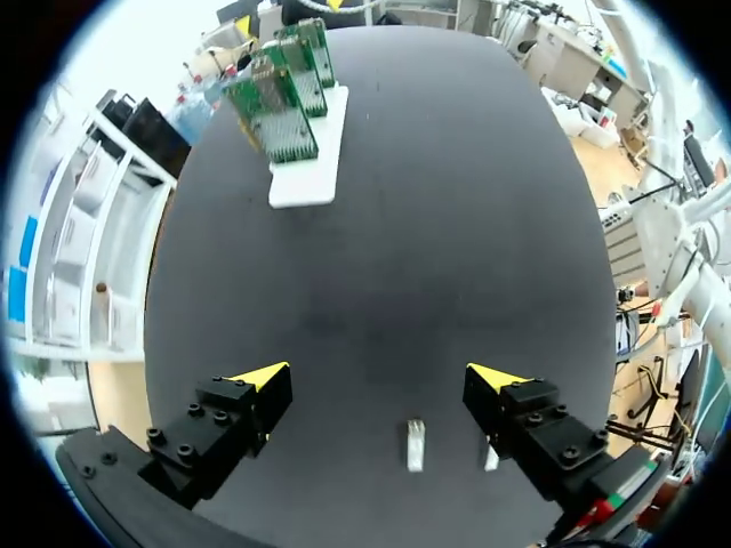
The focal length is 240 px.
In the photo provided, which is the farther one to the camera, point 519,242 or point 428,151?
point 428,151

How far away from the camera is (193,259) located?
245mm

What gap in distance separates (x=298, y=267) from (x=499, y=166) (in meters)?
0.272

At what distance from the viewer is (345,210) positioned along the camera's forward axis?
9.73 inches

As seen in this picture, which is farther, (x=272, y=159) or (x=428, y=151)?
(x=428, y=151)

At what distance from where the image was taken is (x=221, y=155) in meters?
0.284

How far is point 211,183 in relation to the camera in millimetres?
271

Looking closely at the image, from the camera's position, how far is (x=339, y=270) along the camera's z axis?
232 mm

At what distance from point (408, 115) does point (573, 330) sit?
34.7cm

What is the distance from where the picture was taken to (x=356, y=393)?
0.204 meters

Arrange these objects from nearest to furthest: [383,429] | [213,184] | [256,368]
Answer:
1. [383,429]
2. [256,368]
3. [213,184]

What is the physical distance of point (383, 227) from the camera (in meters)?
0.240

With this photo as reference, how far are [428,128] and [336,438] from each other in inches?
14.98

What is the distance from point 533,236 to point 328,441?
30.8 cm

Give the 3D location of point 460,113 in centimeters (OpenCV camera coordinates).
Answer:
(12.4, -24.6, 27.9)

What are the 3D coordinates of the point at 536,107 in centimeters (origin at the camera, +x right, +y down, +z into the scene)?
(29.8, -32.1, 28.7)

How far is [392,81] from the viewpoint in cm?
30.2

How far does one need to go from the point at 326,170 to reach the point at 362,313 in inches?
6.63

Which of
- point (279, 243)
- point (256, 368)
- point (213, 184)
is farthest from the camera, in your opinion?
point (213, 184)

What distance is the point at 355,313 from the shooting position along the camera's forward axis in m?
0.222

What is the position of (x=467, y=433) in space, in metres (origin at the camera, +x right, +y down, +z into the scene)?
(0.088, 0.149, 0.186)

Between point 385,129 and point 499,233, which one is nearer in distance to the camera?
point 499,233

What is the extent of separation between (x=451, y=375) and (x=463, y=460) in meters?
0.098
